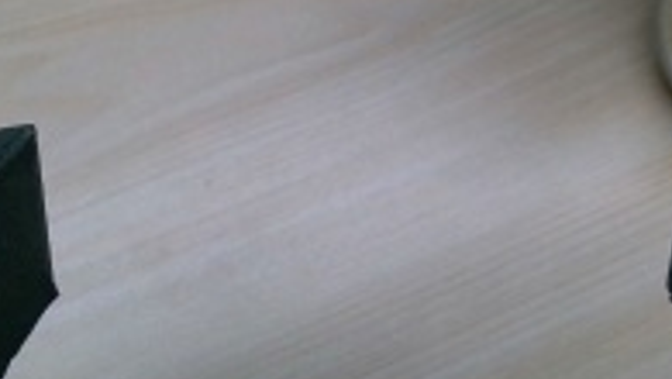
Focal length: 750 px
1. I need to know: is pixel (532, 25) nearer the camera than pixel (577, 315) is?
No
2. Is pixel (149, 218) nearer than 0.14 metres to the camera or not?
No
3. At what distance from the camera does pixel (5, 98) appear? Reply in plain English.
From where the picture was taken, pixel (5, 98) is about 0.189 metres away.
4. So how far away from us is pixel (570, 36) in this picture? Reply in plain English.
From the viewpoint of this photo, pixel (570, 36) is 0.210 metres away.
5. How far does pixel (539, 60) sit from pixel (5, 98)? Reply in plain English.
Pixel (5, 98) and pixel (539, 60) are 0.142 metres apart.
